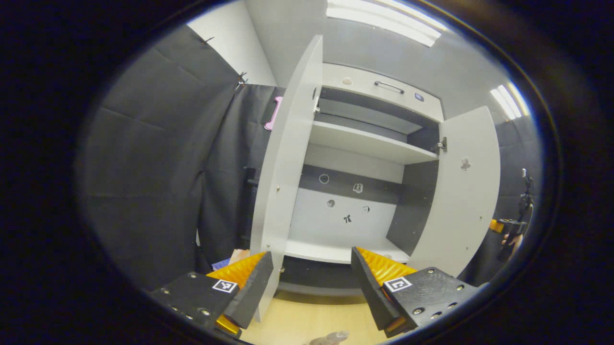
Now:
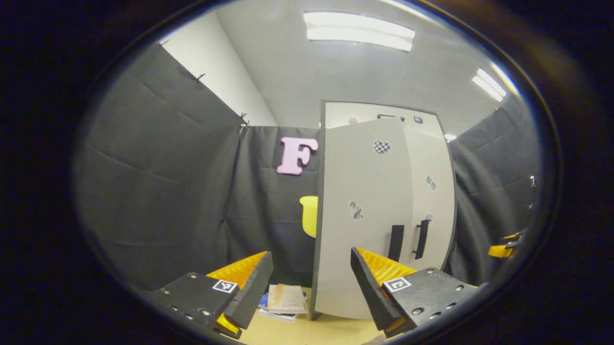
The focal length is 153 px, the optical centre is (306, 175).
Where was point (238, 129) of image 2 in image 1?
[235, 86]
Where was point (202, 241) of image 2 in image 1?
[176, 191]
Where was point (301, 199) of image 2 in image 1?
hidden
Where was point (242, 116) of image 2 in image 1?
[241, 74]
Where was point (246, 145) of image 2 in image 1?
[239, 101]
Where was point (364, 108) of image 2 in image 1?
[363, 73]
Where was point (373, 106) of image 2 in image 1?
[373, 74]
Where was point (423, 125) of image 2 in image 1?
[424, 104]
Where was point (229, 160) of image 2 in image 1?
[219, 114]
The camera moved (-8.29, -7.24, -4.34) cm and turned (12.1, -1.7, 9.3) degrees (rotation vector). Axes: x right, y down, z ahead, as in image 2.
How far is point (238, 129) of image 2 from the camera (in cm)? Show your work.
Match in image 1: (235, 86)
Lens distortion: too large to triangulate
Estimated depth ≈ 115.8 cm
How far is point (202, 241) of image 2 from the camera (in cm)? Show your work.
Match in image 1: (176, 191)
Lens distortion: too large to triangulate
Estimated depth ≈ 62.8 cm
